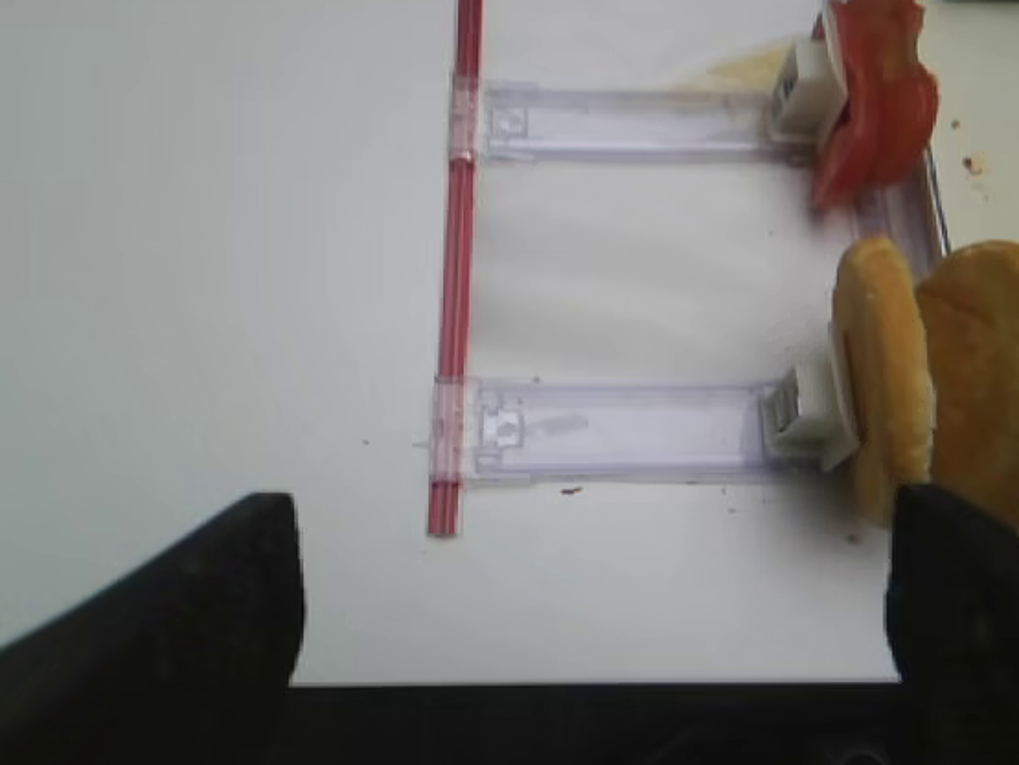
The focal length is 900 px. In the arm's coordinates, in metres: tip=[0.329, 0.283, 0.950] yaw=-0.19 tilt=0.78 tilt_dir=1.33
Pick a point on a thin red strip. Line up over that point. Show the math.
Thin red strip: pixel (468, 50)
Spot straight below the gripper: (558, 656)
Gap right in the picture ~ -0.041 m
Gap up in the picture ~ 0.251 m
Picture right, in the arm's axes = (cos(yaw), sin(yaw)) = (cos(-0.19), sin(-0.19)) = (0.982, -0.189)
Picture up, in the arm's axes = (-sin(yaw), cos(yaw)) = (0.189, 0.982)
Move = gap right * picture right + gap up * picture up = -0.041 * (0.982, -0.189) + 0.251 * (0.189, 0.982) = (0.007, 0.254) m
Goal = tip + move = (0.329, 0.283) + (0.007, 0.254) = (0.336, 0.537) m
Length of the move = sqrt(0.007**2 + 0.254**2) = 0.254 m
Already lined up (within 0.02 m)? 0.254 >= 0.02, so no
